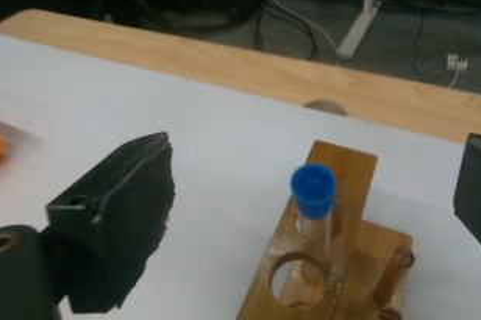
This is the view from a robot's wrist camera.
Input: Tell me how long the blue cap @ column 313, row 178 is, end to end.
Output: Approximately 0.020 m
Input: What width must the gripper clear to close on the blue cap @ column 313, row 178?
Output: Approximately 0.014 m
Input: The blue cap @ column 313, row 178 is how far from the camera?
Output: Approximately 0.124 m
